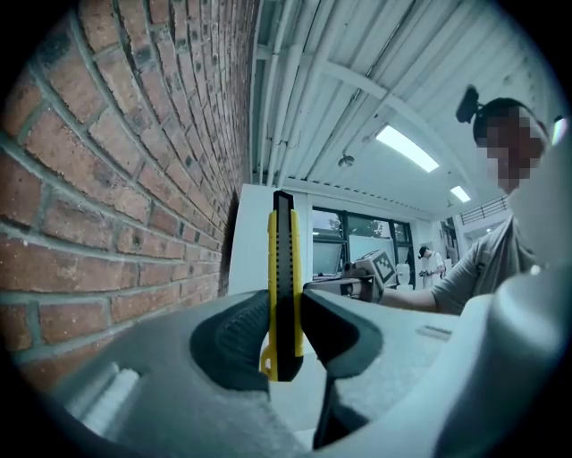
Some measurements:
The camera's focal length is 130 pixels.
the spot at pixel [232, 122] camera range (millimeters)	577
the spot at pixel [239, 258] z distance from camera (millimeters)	783
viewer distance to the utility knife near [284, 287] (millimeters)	101
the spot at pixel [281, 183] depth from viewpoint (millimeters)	1923
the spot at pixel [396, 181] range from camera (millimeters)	2168
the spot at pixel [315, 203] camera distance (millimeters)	2730
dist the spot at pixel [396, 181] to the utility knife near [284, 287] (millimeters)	3180
